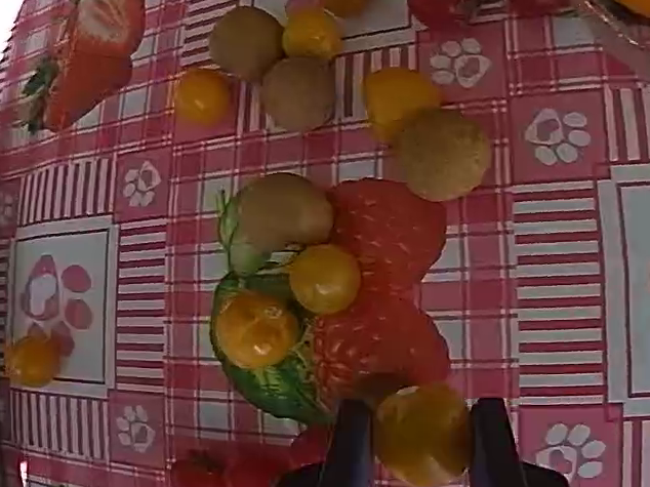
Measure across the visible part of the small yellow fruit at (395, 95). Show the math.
Actual size: about 2.1 cm
Endpoints: (367, 117), (422, 75)
Size in pixels = sqrt((422 - 367)^2 + (117 - 75)^2) = 69 px
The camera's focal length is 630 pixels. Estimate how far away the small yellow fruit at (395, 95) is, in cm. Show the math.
Distance = focal length * actual size / size in pixels = 630 * 2.1 / 69 = 19.2 cm
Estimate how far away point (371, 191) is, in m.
0.200
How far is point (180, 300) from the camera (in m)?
0.215
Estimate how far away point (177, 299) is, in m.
0.216
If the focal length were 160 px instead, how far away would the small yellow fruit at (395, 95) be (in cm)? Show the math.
Distance = focal length * actual size / size in pixels = 160 * 2.1 / 69 = 4.9 cm
